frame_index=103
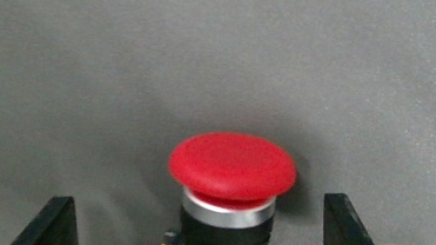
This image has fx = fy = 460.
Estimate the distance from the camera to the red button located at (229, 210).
128 mm
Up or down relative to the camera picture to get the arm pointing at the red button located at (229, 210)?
Up
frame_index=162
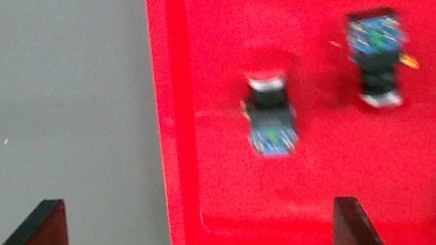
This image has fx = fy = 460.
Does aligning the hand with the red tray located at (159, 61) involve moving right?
No
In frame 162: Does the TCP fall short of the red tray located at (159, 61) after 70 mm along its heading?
Yes
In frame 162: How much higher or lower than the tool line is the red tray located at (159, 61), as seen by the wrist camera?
Up by 43 mm
